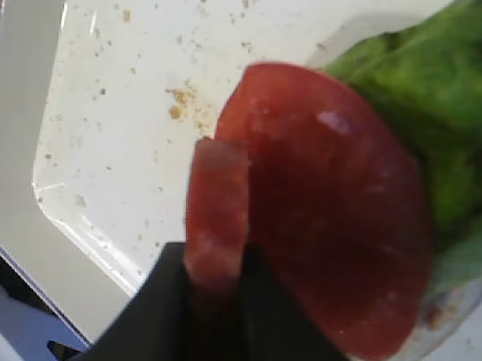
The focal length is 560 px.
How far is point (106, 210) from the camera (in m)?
0.247
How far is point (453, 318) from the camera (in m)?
0.149
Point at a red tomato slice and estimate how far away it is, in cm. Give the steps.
Position in the image: (337, 220)
Opposite edges: (240, 84), (417, 307)
Span in the image = sqrt((417 - 240)^2 + (307 - 84)^2) = 285 px
Physical span ≈ 7.0 cm
Depth = focal length * physical span / span in the image = 560 * 7.0 / 285 = 13.8 cm
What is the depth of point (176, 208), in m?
0.220
